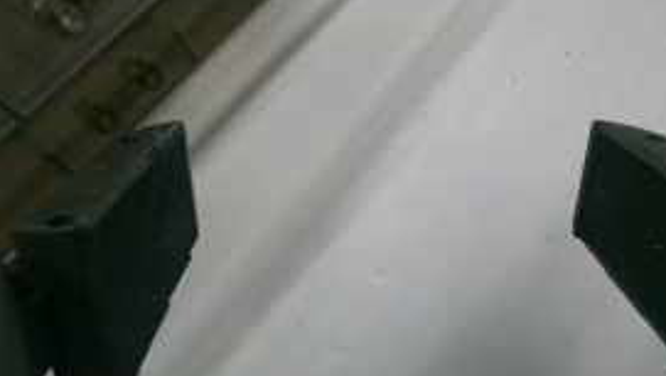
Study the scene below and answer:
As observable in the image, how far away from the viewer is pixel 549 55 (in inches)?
6.84

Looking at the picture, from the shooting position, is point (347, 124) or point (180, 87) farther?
point (180, 87)

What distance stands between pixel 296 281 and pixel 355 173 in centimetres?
4.1

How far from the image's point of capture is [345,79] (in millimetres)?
204

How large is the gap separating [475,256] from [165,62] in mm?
157

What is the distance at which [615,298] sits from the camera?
122 millimetres

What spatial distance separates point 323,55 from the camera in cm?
21.9

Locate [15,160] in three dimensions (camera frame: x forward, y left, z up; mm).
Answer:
(202, 117, 10)

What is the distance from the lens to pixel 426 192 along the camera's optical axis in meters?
0.159

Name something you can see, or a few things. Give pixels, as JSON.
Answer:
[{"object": "smoky clear-plastic box", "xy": [84, 30]}]

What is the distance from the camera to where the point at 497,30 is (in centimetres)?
18.9

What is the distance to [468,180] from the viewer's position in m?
0.156

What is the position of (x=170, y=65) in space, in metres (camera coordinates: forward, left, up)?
(0.231, 0.069, 0.053)

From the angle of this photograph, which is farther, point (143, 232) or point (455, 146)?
point (455, 146)

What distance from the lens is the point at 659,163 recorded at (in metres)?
0.084

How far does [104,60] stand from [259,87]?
0.060 meters

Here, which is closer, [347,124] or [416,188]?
[416,188]

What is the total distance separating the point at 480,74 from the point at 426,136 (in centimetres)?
3.0
